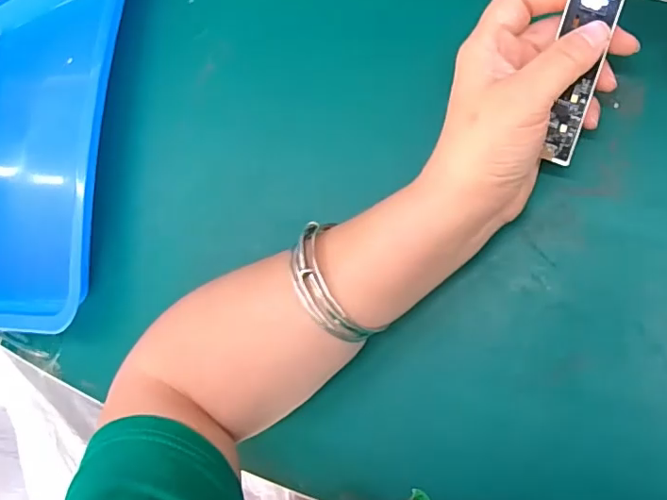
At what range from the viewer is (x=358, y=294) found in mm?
290

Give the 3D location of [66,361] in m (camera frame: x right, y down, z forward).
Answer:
(-0.227, 0.087, 0.442)

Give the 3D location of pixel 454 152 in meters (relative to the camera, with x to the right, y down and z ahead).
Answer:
(0.055, -0.046, 0.263)

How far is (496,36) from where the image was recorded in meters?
0.265

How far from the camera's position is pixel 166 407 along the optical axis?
11.57 inches

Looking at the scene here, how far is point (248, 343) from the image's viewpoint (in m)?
0.299

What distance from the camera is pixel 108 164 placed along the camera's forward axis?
442mm

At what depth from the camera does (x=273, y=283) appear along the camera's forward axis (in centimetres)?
30.3

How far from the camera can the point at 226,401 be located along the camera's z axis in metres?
0.303

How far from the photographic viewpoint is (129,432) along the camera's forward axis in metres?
0.272

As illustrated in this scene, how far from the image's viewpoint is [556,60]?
0.234 meters

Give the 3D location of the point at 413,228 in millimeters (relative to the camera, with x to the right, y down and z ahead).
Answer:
(38, -10, 277)
